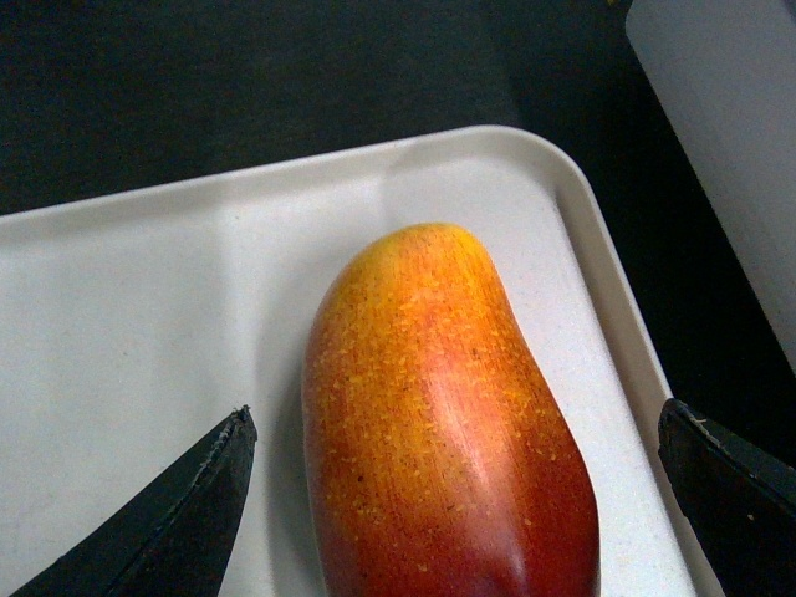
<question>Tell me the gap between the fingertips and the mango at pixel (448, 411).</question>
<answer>0.005 metres</answer>
